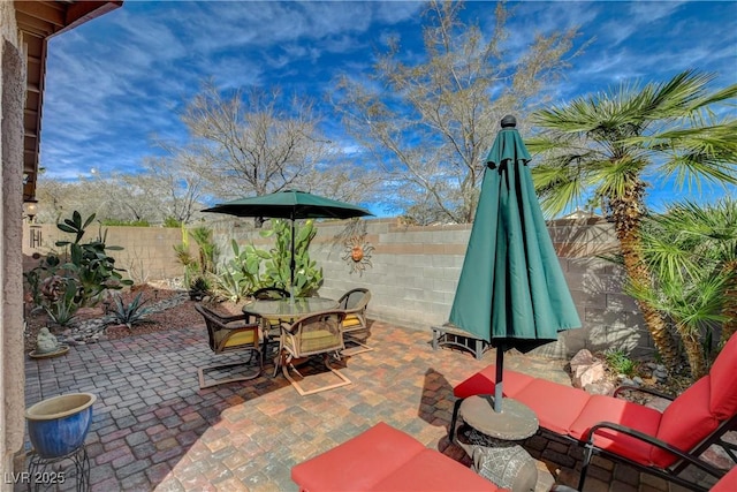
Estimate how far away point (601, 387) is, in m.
3.54
